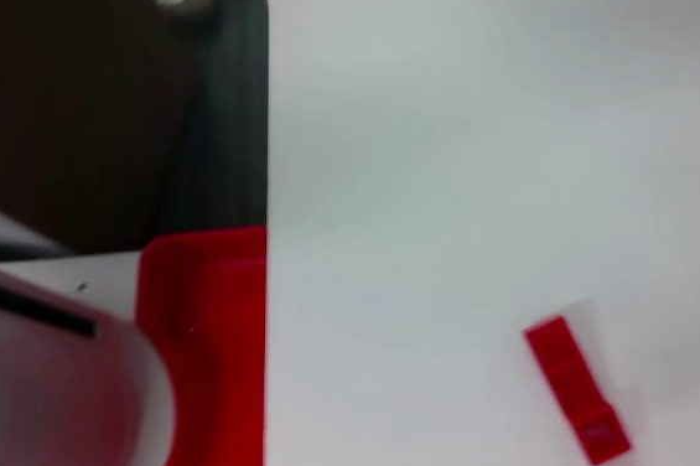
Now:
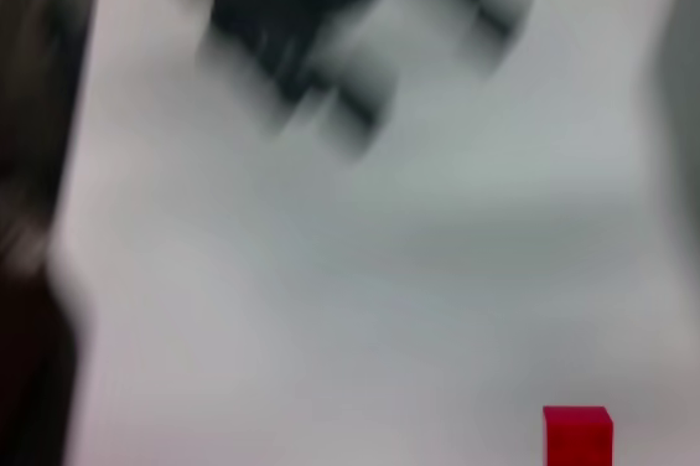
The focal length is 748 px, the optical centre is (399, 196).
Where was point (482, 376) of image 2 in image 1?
out of view
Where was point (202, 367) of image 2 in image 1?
[387, 35]
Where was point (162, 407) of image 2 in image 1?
[347, 74]
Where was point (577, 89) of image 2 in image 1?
out of view
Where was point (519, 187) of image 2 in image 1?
out of view
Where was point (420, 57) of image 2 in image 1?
out of view
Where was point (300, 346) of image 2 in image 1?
[496, 15]
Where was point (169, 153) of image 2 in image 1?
out of view
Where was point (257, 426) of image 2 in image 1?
[449, 97]
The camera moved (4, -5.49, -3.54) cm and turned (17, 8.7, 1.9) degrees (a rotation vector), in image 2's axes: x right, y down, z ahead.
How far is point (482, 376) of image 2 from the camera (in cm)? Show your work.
Match in image 1: out of view, so can't triangulate
Depth ≈ 36.7 cm
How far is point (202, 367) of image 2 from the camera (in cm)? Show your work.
Match in image 1: (387, 35)
Lens distortion: small
Without the rotation = (387, 35) rotated by (-17, -8.7, -1.9) degrees = (271, 262)
Parallax in y = 262 - 367 = -105 px
Pixels from centre = 262 - 196 = 66 px
Depth = (focal length × move down - pixels from centre × move ahead) / parallax = (748 × (-5.49) - 66 × (-3.54)) / (-105) = (-4106.52 - (-233.64)) / (-105) = -3872.88 / (-105) = 36.9 cm
